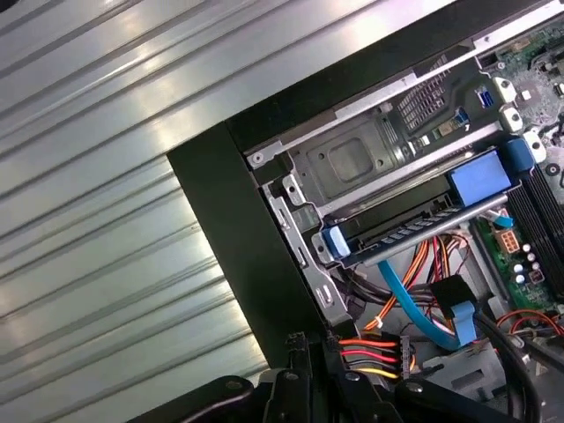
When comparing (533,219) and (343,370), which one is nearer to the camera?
(343,370)

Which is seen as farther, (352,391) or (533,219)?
(533,219)

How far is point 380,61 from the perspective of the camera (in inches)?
6.74

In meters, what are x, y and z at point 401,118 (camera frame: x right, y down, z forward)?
(0.111, -0.090, 0.322)

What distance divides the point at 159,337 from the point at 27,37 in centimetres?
34.5

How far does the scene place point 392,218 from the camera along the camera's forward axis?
193mm

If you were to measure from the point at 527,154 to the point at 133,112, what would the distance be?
0.344m

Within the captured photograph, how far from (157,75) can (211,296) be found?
23.5cm

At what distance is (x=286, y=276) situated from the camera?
0.179 meters

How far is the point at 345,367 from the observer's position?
125 millimetres

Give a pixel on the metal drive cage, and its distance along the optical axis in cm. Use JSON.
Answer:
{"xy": [352, 159], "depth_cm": 34.2}

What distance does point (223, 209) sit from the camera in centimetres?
18.0

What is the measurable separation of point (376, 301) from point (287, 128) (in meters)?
0.167

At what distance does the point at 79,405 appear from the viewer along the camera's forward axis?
14.64 inches

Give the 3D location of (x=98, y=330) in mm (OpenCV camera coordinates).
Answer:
(-196, 123, 369)

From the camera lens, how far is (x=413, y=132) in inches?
12.14

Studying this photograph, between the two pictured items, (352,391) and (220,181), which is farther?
(220,181)

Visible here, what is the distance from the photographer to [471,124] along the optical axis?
0.217 m
